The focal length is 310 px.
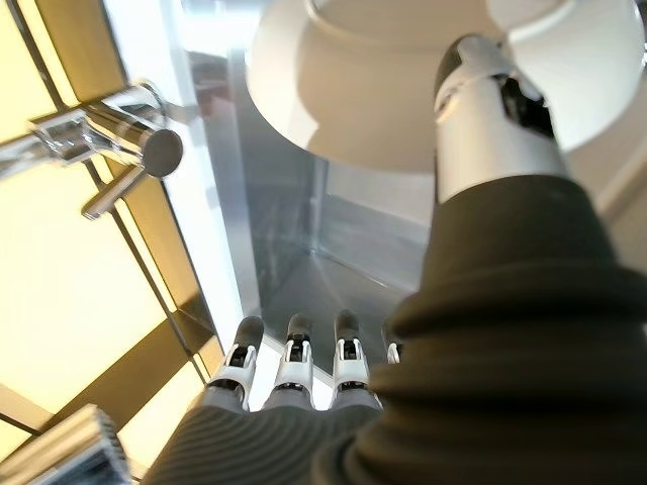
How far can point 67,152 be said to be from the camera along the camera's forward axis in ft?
0.781

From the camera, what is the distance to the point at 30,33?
0.861 ft

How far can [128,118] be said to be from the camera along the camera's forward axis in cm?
24.8

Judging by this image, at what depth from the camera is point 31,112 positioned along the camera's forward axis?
0.284 metres

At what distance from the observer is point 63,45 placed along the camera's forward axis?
0.938ft

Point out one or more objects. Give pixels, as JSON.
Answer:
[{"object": "plate", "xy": [384, 92]}]

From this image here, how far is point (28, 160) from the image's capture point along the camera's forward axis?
22.7 centimetres
